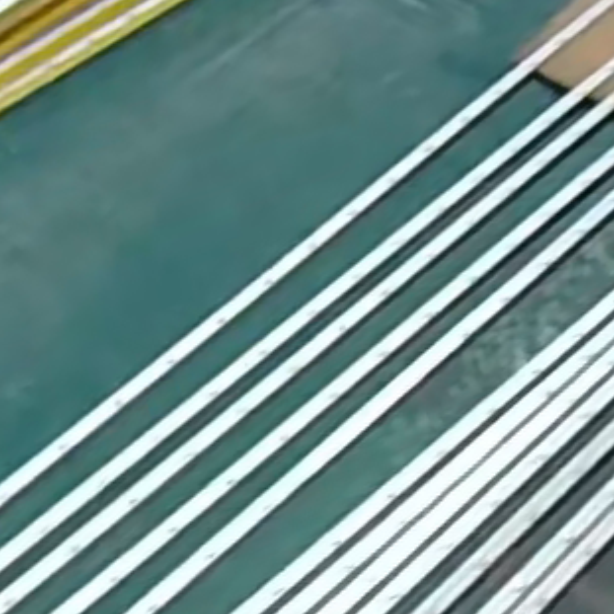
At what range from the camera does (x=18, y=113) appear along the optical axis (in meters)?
0.568

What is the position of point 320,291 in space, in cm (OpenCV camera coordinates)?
(0.5, -0.6, 50.0)

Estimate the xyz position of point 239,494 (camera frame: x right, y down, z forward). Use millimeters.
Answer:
(-22, 62, 441)

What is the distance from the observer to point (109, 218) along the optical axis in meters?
0.529

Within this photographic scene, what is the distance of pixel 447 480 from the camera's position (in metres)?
0.449

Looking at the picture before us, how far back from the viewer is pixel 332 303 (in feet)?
1.628

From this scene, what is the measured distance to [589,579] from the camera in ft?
1.394

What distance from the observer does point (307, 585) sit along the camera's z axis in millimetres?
422

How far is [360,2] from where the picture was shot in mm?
630

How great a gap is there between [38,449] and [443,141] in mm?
220

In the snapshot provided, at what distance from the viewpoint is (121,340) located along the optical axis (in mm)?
483

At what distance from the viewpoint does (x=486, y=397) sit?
18.57 inches

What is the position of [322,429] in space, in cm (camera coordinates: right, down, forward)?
(0.6, 4.2, 46.4)

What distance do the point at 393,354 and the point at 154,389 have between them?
87mm
